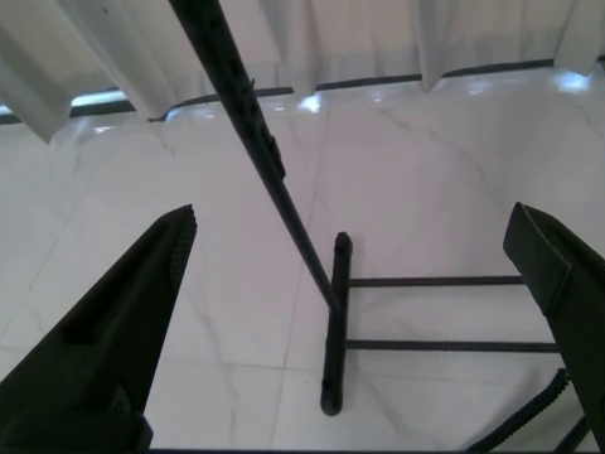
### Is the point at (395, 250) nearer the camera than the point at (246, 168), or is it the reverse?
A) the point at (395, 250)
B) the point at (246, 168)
A

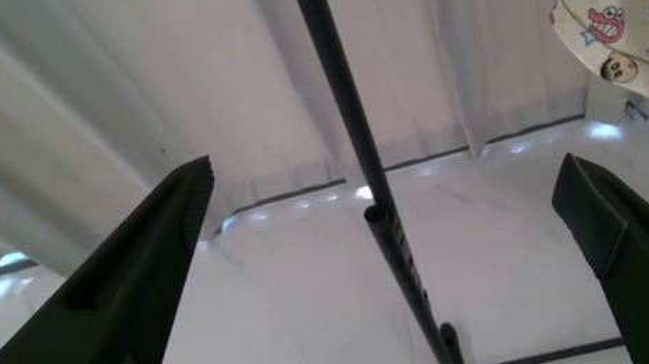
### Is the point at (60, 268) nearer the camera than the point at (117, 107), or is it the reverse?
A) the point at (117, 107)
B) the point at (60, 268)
A

